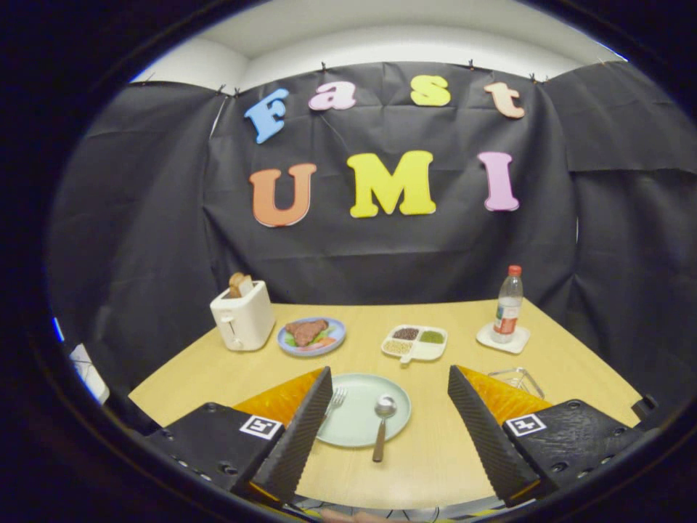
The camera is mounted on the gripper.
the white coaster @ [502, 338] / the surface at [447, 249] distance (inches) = 21.0
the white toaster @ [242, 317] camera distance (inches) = 21.7
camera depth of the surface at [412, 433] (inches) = 10.8
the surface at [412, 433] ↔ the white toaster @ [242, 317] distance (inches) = 19.4
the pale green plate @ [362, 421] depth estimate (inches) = 12.6
